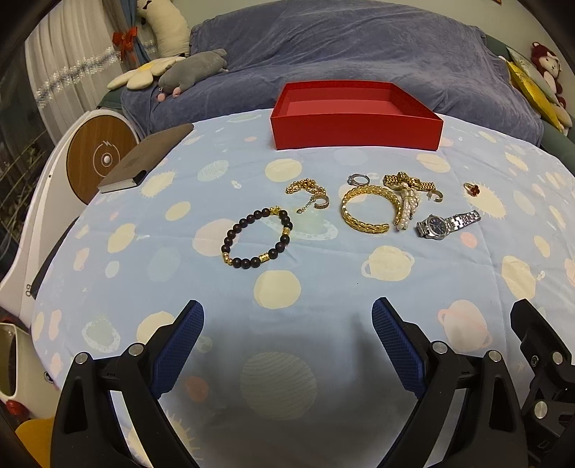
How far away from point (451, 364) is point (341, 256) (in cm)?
12.2

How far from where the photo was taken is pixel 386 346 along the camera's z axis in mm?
92

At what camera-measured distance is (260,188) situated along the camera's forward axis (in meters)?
0.242

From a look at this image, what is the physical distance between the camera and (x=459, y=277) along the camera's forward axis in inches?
5.53

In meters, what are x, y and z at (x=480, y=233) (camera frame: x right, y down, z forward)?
(0.191, -0.009, 0.161)

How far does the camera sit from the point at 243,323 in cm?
14.7

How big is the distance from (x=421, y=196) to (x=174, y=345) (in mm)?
245

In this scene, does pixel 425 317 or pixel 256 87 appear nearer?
pixel 425 317

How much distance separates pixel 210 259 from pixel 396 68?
3.521 feet

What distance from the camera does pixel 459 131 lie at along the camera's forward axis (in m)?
0.290

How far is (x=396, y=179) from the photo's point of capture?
215 millimetres

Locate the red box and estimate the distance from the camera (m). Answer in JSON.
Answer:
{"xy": [355, 124], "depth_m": 0.248}

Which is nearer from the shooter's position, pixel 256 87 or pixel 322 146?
pixel 322 146

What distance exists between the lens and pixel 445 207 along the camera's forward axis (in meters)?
0.188

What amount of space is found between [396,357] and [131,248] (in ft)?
0.888

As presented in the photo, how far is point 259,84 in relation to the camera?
2.408ft

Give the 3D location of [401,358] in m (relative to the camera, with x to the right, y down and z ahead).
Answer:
(0.047, 0.048, 0.075)

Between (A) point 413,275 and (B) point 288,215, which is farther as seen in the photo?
(B) point 288,215

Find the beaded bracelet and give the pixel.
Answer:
(257,237)

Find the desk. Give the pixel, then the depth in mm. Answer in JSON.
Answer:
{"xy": [107, 252], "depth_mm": 217}
